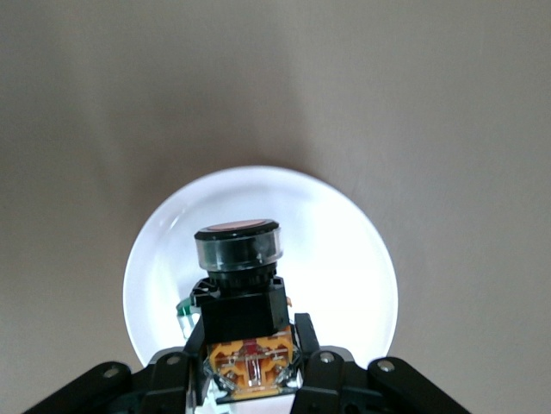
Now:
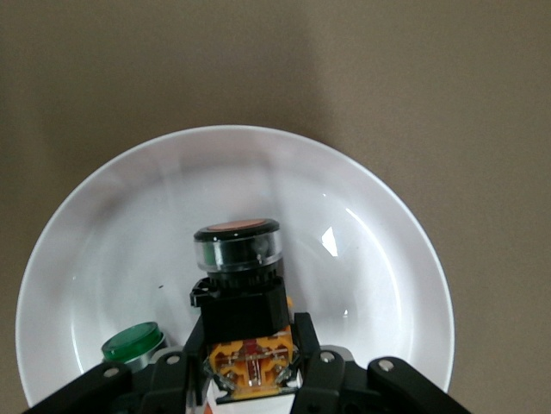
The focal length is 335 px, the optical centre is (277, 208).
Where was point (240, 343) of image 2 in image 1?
moved
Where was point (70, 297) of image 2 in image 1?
[149, 280]
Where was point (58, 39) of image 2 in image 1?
[135, 113]
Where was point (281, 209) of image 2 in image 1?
[284, 217]
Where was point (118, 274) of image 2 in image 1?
[179, 264]
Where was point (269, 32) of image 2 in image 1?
[271, 102]
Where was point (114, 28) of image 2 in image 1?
[171, 105]
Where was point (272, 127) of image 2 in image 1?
[276, 163]
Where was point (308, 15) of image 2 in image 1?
[296, 90]
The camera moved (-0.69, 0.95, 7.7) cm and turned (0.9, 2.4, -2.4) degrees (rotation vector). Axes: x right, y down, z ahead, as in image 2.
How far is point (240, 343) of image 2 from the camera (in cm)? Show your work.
In image 1: it moved, so can't triangulate
Estimated depth: about 12.8 cm
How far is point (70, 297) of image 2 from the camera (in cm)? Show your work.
In image 1: (149, 280)
Lens distortion: small
Without the rotation = (149, 280) rotated by (-0.9, -2.4, 2.4) degrees = (129, 281)
Parallax in x = 129 - 70 = 59 px
Pixels from centre = 129 - 277 = -148 px
Depth = (focal length * move right - pixels from centre * move ahead) / parallax = (335 * (-0.69) - (-148) * 7.7) / 59 = (-231.15 - (-1139.6)) / 59 = 908.45 / 59 = 15.4 cm
